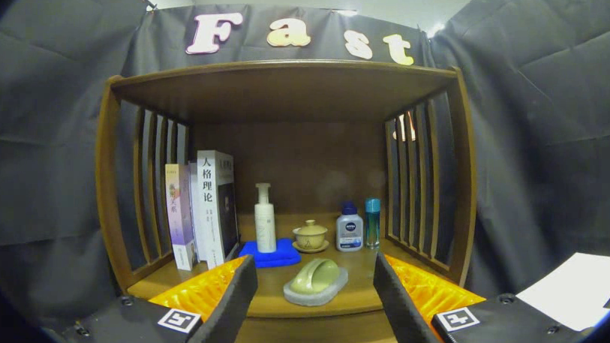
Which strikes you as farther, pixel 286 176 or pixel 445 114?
pixel 445 114

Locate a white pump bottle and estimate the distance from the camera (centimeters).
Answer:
(264,218), 53.1 centimeters

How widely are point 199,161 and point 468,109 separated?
1.521ft

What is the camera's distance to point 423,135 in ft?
1.478

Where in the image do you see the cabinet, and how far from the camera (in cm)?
[287, 183], 64.2 cm

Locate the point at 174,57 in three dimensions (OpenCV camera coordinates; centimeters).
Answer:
(-66.7, -64.3, 98.0)

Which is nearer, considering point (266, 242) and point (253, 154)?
point (266, 242)

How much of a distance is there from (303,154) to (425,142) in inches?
12.43

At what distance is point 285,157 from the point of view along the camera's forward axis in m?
0.644

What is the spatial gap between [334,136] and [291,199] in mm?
222

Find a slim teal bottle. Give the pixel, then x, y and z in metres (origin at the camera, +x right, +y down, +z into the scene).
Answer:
(372, 221), at (0.160, 0.139, 0.562)

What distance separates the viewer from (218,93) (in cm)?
38.1

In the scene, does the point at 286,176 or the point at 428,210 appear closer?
the point at 428,210

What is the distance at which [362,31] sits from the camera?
3.759ft

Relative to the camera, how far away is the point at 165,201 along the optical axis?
0.470 metres

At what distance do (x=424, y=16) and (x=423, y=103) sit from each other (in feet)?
5.434

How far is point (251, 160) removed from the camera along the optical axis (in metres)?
0.638

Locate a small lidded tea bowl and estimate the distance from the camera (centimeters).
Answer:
[311,233], 54.1 centimeters

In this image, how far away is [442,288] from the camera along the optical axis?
0.298ft

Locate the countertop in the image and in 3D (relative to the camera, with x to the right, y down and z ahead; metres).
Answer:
[264, 293], at (-0.070, 0.230, 0.357)

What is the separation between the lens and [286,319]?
0.947 feet

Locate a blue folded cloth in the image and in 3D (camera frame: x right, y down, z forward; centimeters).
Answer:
(274, 259), at (-6.3, 20.7, 47.5)

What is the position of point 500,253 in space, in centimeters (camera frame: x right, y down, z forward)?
(79.2, 40.1, 71.9)
